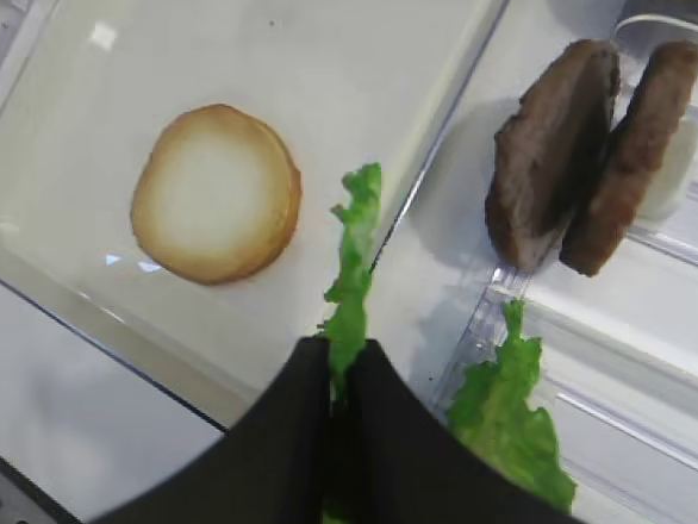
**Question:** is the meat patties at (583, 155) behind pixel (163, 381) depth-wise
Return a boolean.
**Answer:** False

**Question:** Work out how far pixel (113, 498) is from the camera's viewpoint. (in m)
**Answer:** 0.319

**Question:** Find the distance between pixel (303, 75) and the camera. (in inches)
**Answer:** 12.6

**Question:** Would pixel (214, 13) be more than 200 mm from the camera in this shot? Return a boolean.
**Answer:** True

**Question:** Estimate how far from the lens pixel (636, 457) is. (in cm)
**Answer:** 25.4

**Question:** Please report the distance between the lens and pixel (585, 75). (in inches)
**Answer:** 7.8

